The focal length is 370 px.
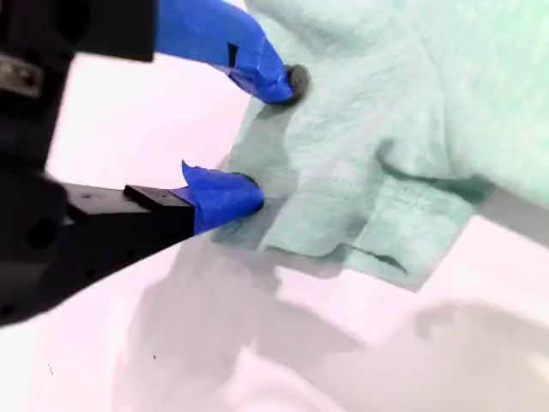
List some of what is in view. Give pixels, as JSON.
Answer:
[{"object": "cloth", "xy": [385, 129]}]

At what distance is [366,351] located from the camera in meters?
0.107

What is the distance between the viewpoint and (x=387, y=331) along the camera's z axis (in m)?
0.104

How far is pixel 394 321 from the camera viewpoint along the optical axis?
0.104 m

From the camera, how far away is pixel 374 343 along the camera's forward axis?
10.6cm
